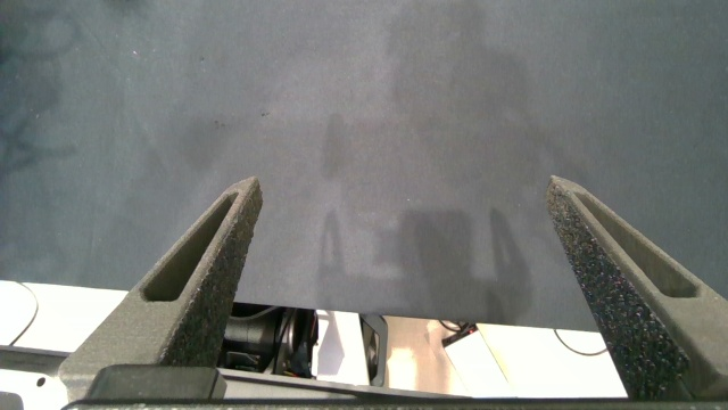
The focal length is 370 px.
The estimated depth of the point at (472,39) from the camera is 9 inches.
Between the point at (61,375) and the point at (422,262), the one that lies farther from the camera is the point at (422,262).
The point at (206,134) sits 10 inches from the camera.
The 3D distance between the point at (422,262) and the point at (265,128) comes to 5 inches.
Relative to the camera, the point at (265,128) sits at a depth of 10 inches.
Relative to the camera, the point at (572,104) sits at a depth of 9 inches.
